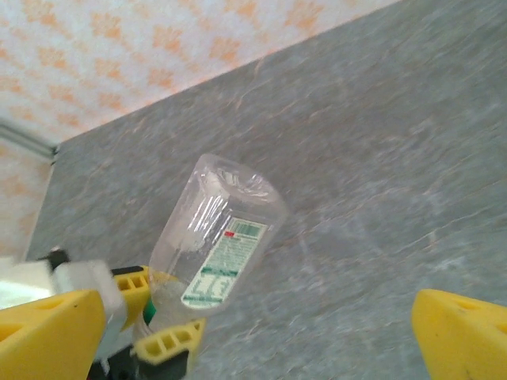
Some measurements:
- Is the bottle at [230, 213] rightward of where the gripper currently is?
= no
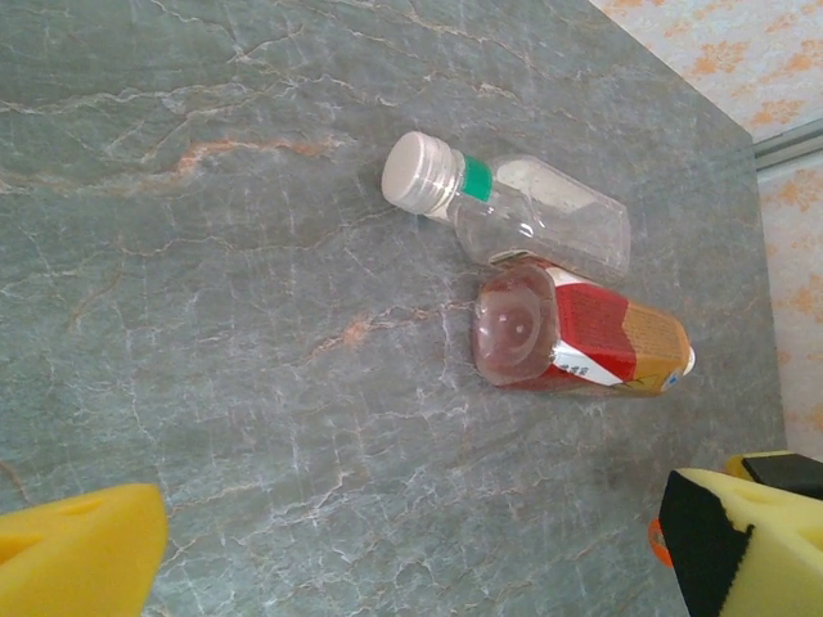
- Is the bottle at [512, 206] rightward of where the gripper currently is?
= yes
